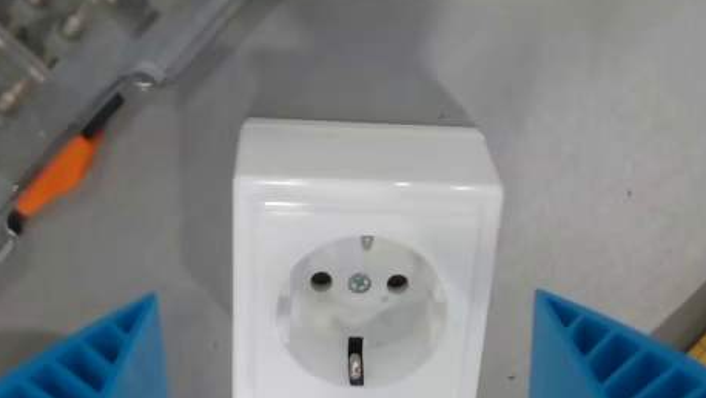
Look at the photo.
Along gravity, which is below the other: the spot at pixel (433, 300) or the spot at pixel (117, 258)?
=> The spot at pixel (117, 258)
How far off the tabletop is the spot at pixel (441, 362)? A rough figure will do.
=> Approx. 48mm
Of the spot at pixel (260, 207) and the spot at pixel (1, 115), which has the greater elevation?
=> The spot at pixel (260, 207)
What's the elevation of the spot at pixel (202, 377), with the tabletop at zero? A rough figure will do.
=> Approx. 0mm
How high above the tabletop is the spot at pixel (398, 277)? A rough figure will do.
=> Approx. 33mm
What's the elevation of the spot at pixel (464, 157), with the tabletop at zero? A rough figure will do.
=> Approx. 25mm
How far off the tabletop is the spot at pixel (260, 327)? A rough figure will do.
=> Approx. 49mm
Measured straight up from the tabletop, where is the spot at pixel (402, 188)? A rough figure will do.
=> Approx. 44mm
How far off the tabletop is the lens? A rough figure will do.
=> Approx. 243mm
